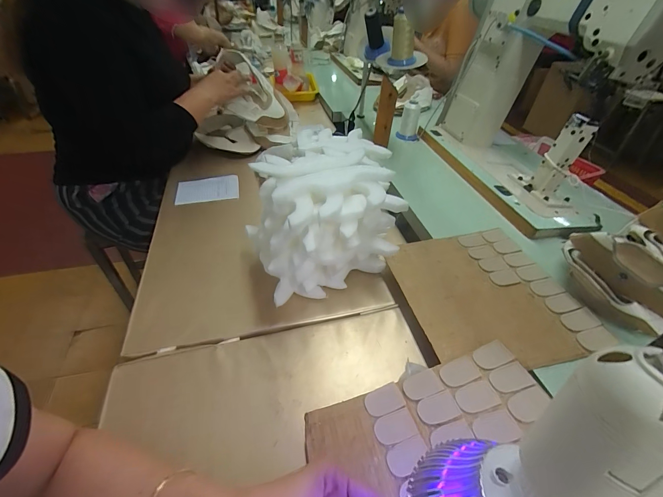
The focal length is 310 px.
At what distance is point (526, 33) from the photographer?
2.408ft

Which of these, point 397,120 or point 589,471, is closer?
point 589,471

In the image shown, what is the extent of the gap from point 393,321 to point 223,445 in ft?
0.979

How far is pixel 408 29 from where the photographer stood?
0.705m

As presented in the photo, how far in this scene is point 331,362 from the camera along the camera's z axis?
465 mm

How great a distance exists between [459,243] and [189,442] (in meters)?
0.547

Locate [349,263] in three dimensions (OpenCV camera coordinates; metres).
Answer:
(0.032, 0.027, 0.544)

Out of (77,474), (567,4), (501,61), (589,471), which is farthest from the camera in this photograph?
(501,61)

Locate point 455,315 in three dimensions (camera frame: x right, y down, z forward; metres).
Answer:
(0.197, 0.107, 0.499)

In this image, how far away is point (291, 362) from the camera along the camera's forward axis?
0.462 metres

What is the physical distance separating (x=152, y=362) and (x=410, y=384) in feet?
1.196

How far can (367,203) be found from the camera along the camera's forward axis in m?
0.503

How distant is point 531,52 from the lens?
2.497 feet

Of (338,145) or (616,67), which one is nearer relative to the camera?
(616,67)

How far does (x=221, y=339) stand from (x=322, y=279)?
18.7cm

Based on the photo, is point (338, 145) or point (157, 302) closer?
point (157, 302)

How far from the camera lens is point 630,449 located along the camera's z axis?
0.088 meters

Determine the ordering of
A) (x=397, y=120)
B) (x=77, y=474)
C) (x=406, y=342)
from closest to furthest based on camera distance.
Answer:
(x=77, y=474) < (x=406, y=342) < (x=397, y=120)

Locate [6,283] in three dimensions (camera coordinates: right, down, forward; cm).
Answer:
(-130.1, 14.1, 126.2)

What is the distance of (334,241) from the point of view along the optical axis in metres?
0.523

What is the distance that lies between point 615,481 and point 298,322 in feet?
1.497

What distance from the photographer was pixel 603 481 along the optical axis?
0.095 m

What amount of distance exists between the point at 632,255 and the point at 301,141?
0.688 metres
